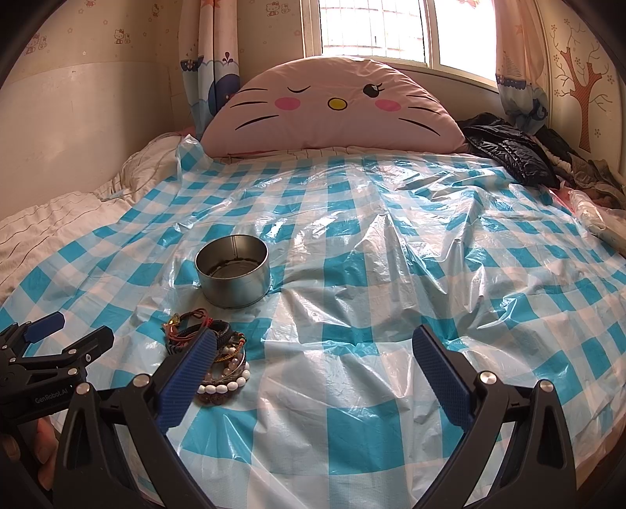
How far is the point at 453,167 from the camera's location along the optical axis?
0.655 meters

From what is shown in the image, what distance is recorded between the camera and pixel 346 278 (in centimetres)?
30.1

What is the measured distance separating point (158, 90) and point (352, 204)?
125.0 centimetres

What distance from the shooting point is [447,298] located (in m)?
0.256

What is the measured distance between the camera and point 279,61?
0.843m

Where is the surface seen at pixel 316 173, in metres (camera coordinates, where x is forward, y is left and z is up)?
(0.700, -0.006, 0.272)

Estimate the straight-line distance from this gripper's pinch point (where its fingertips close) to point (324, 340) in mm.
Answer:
123

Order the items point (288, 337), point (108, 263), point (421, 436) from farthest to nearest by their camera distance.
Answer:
point (108, 263), point (288, 337), point (421, 436)

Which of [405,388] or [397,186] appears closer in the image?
[405,388]

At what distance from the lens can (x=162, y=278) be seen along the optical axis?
31.4 centimetres

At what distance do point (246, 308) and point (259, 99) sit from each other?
0.871 m

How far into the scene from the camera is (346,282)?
0.297 m

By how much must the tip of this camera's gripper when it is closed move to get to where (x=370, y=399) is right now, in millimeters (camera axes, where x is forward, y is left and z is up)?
(35, -43, -71)

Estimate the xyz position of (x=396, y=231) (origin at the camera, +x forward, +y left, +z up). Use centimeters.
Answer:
(34.3, -12.2, 4.6)

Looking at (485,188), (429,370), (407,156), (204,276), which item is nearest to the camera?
(429,370)

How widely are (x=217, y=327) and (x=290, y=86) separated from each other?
3.075 ft

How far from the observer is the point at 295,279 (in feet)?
1.051

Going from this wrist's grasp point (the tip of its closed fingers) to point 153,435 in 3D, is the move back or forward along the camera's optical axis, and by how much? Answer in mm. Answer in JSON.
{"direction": "back", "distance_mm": 89}

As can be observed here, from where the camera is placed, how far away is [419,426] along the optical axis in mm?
135

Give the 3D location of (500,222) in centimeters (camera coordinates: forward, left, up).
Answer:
(38.9, -39.2, 8.3)

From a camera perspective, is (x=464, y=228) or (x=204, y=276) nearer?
(x=204, y=276)

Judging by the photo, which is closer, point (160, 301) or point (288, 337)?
point (288, 337)

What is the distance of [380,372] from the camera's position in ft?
0.597

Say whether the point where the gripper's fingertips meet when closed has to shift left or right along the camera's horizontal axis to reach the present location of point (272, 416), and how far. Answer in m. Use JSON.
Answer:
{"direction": "left", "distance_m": 0.033}

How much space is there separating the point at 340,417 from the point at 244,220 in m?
0.392

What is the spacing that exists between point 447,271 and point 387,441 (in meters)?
0.224

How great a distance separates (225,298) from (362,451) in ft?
0.732
